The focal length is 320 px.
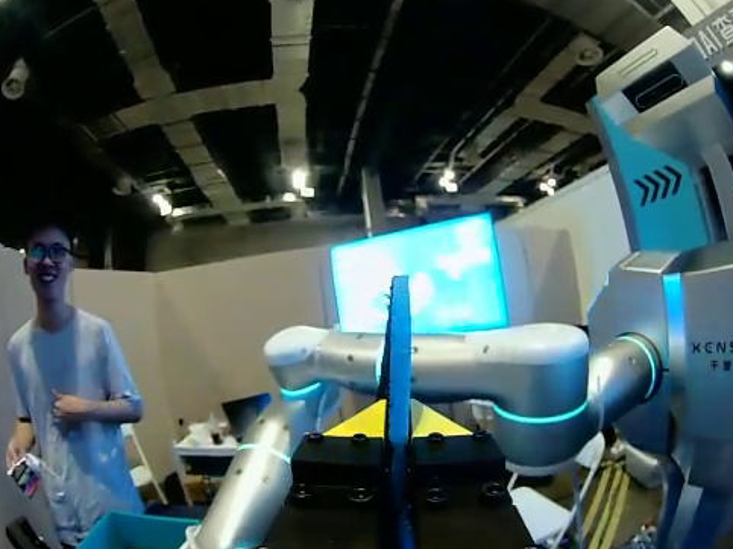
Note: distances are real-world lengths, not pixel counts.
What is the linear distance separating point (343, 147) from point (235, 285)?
4588mm

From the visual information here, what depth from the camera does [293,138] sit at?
5.57m

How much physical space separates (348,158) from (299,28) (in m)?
3.14

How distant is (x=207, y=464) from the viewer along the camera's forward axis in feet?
4.89

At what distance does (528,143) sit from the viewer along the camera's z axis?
5892mm

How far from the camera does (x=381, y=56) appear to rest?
4.11 metres

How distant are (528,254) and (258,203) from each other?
20.399 feet

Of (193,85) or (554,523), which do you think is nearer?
(554,523)

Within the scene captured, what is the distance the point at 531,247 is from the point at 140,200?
8117 millimetres

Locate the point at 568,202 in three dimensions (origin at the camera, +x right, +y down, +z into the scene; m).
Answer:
(2.032, -0.751, 2.741)

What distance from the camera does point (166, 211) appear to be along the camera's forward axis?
671.2 cm

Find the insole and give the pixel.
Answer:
[399, 364]

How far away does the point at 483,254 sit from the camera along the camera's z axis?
170.4 cm

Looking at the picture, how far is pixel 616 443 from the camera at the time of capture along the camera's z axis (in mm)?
1645

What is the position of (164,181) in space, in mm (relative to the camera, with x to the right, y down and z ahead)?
(-4681, -2118, 6097)

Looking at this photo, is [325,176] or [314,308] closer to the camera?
[314,308]

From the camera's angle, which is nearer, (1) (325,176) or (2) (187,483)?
(2) (187,483)

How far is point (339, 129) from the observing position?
5.60 meters
